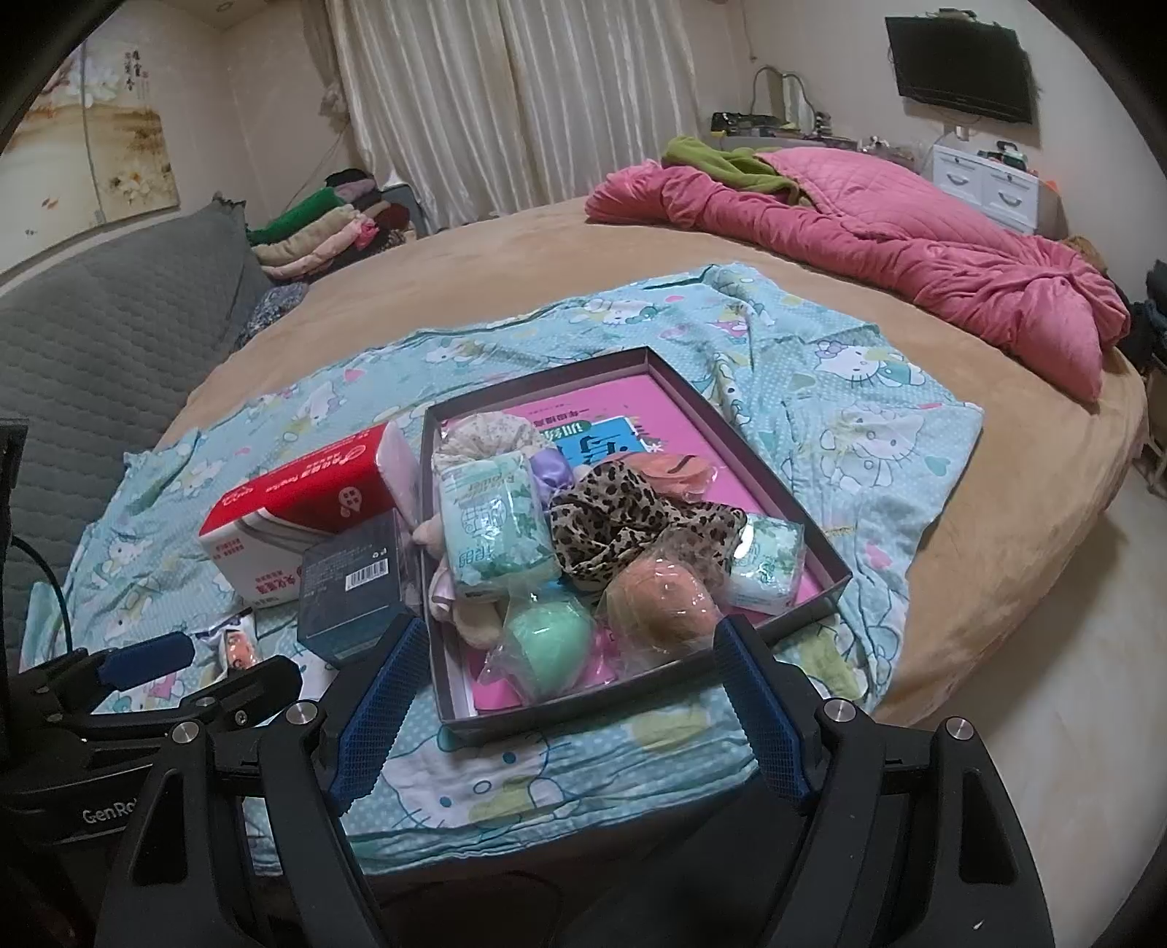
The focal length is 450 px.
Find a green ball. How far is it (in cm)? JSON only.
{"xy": [553, 633], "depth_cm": 19.7}
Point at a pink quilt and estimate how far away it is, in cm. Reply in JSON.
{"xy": [877, 225], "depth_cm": 52.7}
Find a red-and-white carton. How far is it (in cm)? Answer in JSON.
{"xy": [257, 534], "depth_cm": 26.0}
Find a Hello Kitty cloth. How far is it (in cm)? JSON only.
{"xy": [865, 436], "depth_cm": 31.4}
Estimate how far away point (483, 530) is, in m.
0.219
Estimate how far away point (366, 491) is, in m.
0.264
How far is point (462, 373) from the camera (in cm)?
52.8
